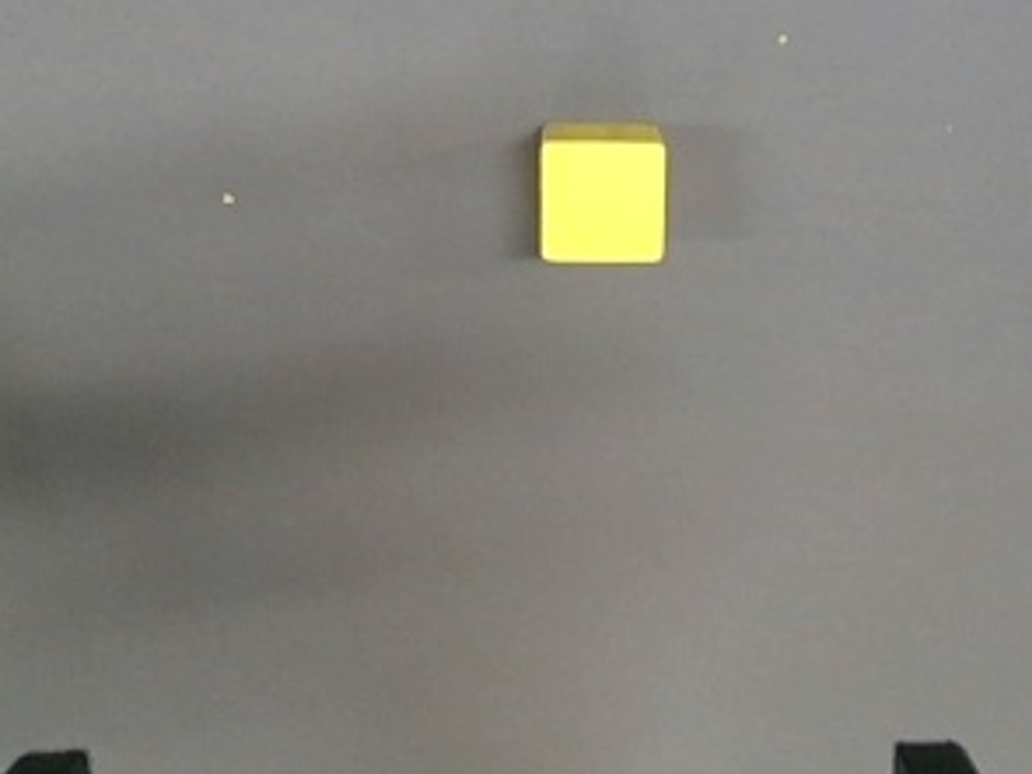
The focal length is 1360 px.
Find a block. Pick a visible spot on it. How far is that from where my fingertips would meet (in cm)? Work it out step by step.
Where the fingertips would meet: pixel (496, 772), depth ≈ 16.4 cm
Block: pixel (603, 169), depth ≈ 53.6 cm
Forward = object depth - fingertip depth = 53.6 - 16.4 = 37.2 cm
Right of the fingertips ≈ 1.8 cm
Down from the fingertips ≈ -10.3 cm
Total distance = sqrt(forward^2 + right^2 + down^2) = sqrt(37.2^2 + 1.8^2 + (-10.3)^2) = 38.6 cm
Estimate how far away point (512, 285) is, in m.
0.599
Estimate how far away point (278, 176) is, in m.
0.585
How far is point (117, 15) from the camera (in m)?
0.566
